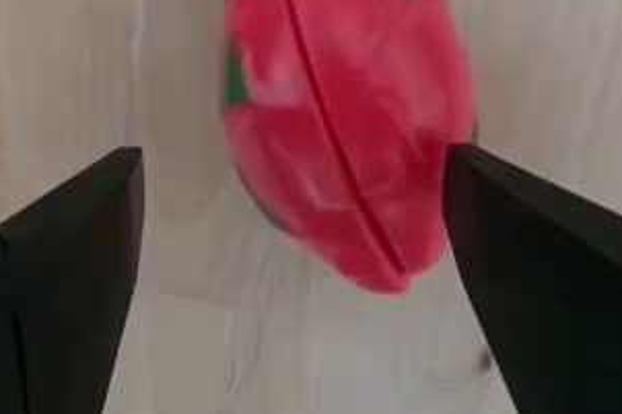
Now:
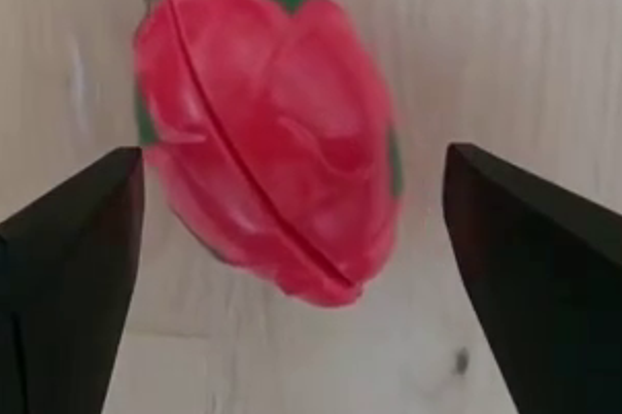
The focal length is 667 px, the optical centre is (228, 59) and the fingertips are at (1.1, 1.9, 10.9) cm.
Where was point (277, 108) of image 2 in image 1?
[377, 85]
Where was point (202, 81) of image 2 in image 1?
[308, 47]
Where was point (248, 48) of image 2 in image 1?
[355, 20]
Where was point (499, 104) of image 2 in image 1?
[558, 111]
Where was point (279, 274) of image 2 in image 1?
[337, 253]
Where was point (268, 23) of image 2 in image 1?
out of view
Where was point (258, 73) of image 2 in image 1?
[364, 47]
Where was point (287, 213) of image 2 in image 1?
[365, 191]
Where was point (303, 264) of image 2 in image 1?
[369, 246]
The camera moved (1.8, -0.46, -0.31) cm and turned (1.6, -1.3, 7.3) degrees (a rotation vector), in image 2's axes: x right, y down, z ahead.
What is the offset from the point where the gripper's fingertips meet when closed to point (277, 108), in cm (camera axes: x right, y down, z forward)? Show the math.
Match in image 1: (377, 85)
Lens distortion: small
Without the rotation = (377, 85) rotated by (-1.6, 1.3, -7.3) degrees = (396, 84)
Disparity in x = 396 - 277 = 119 px
Pixels from centre = 396 - 228 = 168 px
Depth = (focal length · move right - pixels from centre · move ahead) / disparity = (667 · 1.8 - 168 · (-0.31)) / 119 = (1200.6 - (-52.08)) / 119 = 1252.68 / 119 = 10.5 cm
Right of the camera = (x - centre x) · depth / focal length = (277 - 228) · 10.5 / 667 = 0.8 cm
Down from the camera = (y - centre y) · depth / focal length = (108 - 59) · 10.5 / 667 = 0.8 cm
Offset = (right, down, depth) - fingertips = (0.8, 0.8, 10.5) - (1.1, 1.9, 10.9) = (-0.3, -1.1, -0.4) cm
Between the fingers? maybe
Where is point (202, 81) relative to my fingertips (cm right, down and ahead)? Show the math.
Match in image 1: (308, 47)
Lens distortion: small
Without the rotation = (308, 47) rotated by (-1.6, 1.3, -7.3) degrees = (322, 55)
Disparity in x = 322 - 202 = 120 px
Pixels from centre = 322 - 228 = 94 px
Depth = (focal length · move right - pixels from centre · move ahead) / disparity = (667 · 1.8 - 94 · (-0.31)) / 120 = (1200.6 - (-29.14)) / 120 = 1229.74 / 120 = 10.2 cm
Right of the camera = (x - centre x) · depth / focal length = (202 - 228) · 10.2 / 667 = -0.4 cm
Down from the camera = (y - centre y) · depth / focal length = (81 - 59) · 10.2 / 667 = 0.3 cm
Offset = (right, down, depth) - fingertips = (-0.4, 0.3, 10.2) - (1.1, 1.9, 10.9) = (-1.5, -1.6, -0.7) cm
Between the fingers? maybe
